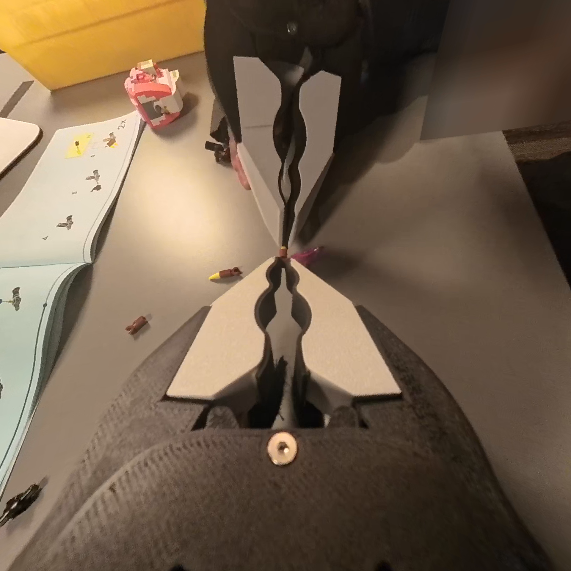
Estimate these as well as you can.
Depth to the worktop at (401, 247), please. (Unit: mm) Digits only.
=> 164
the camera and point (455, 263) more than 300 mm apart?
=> No
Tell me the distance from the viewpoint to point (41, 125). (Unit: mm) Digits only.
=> 311
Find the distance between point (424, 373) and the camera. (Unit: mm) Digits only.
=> 70
